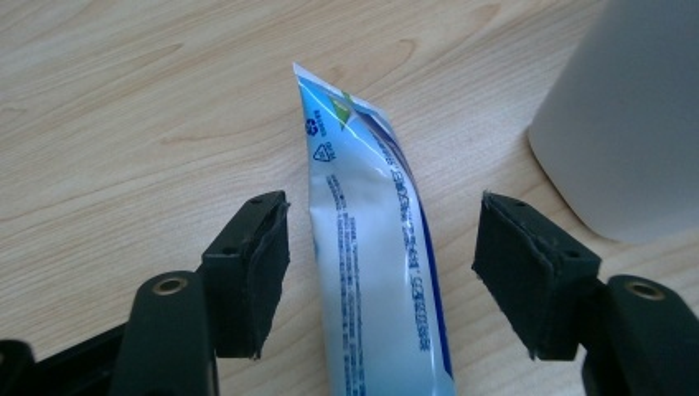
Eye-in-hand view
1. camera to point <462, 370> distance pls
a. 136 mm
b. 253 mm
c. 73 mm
a
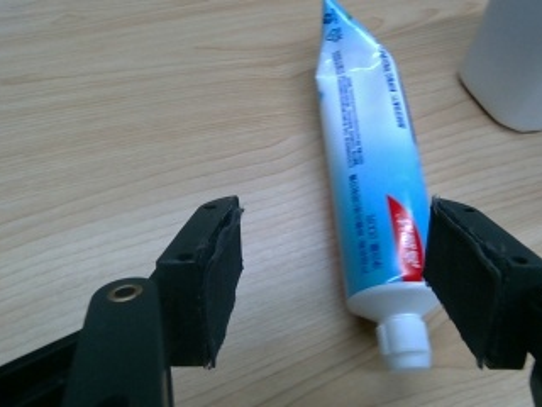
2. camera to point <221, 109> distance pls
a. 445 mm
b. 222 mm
b
